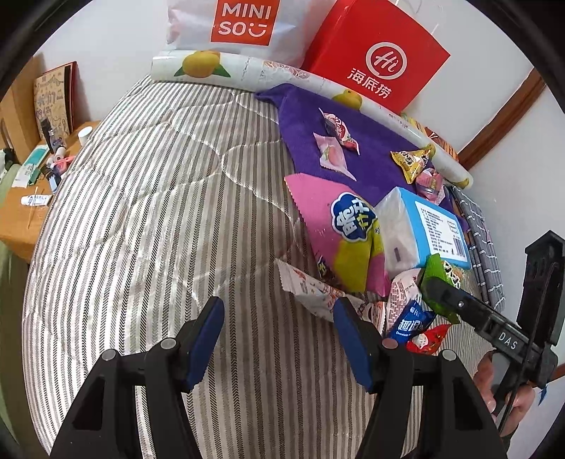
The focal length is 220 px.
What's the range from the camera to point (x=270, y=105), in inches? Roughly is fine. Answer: Approximately 11 in.
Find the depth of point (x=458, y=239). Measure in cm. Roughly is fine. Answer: It's about 21 cm away.
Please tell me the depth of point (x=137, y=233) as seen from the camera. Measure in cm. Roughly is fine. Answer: It's 15 cm away.
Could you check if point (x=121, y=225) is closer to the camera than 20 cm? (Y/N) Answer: Y
